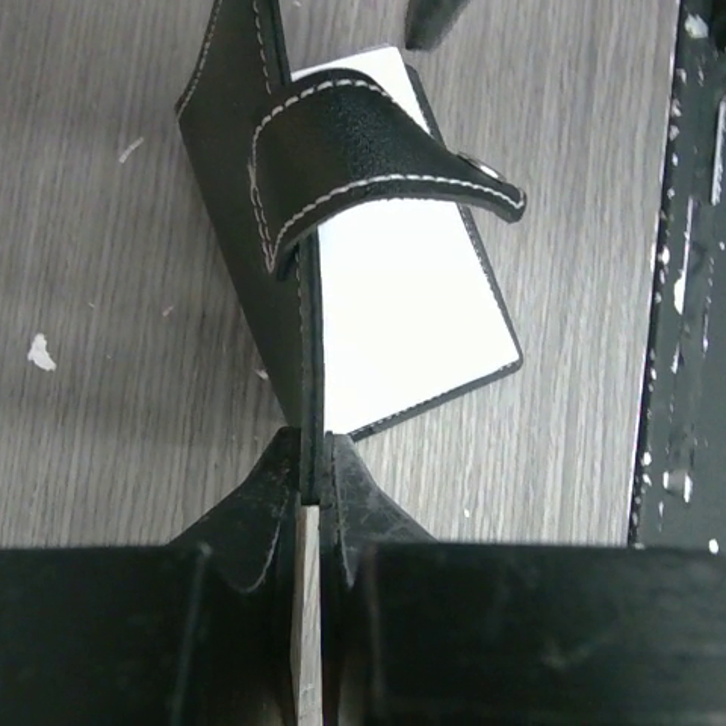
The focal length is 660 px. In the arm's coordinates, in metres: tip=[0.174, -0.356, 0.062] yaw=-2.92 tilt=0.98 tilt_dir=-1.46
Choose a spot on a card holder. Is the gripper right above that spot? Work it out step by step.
Card holder: pixel (336, 185)
Spot straight below the gripper: (285, 441)
Gap right in the image ≈ -0.005 m, after correcting for the viewing angle (in raw pixels, the point is right of the landing spot)
Gap up in the image ≈ 0.039 m
Image right, in the arm's axes = (cos(yaw), sin(yaw)) = (cos(-2.92), sin(-2.92)) = (-0.976, -0.220)
Image up, in the arm's axes = (-sin(yaw), cos(yaw)) = (0.220, -0.976)
Move = gap right × image right + gap up × image up = -0.005 × (-0.976, -0.220) + 0.039 × (0.220, -0.976) = (0.013, -0.037) m
Target = tip + move = (0.174, -0.356) + (0.013, -0.037) = (0.187, -0.393) m
Distance to move = √(0.013² + (-0.037)²) = 0.039 m
Lined up (within 0.02 m)? 0.039 ≥ 0.02, so no
